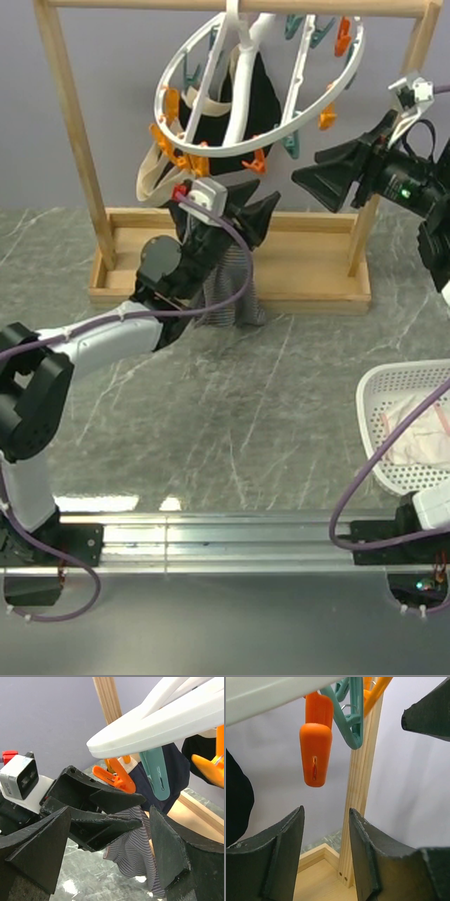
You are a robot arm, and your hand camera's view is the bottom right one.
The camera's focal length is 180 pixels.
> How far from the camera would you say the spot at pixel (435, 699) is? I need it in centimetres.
14.9 cm
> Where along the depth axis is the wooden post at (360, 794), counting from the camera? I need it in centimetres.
38.5 cm
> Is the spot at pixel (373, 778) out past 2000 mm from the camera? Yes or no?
no
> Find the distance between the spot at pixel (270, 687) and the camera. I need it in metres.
0.069 m
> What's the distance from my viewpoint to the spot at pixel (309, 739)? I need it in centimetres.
8.5 cm
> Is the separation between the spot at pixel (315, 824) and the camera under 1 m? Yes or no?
yes
